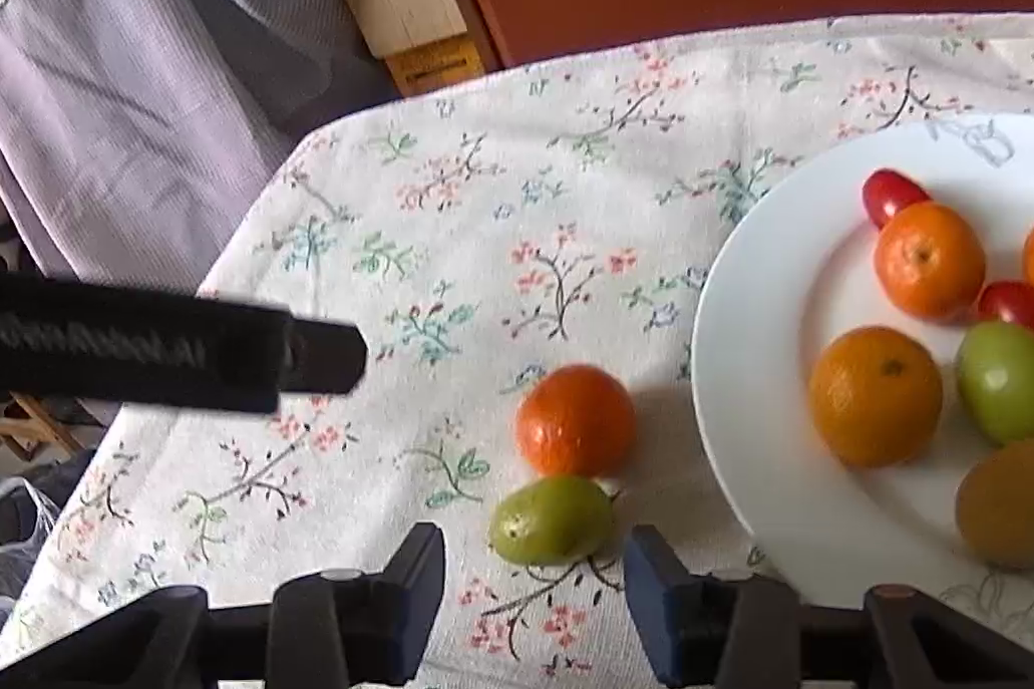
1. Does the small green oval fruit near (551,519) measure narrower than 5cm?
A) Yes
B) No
A
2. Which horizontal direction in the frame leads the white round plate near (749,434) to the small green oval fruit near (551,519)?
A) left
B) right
A
